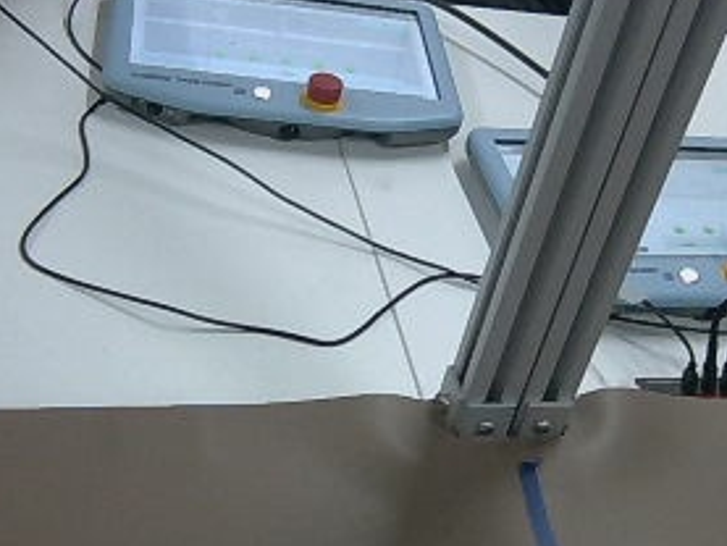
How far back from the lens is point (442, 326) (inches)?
approximately 34.2 inches
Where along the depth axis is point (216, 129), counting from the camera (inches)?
approximately 39.8 inches
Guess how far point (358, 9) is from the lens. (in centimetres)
approximately 116.1 centimetres
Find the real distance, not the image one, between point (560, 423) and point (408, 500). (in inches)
approximately 3.9 inches
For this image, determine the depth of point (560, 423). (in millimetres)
approximately 633 millimetres
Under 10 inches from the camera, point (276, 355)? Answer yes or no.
no
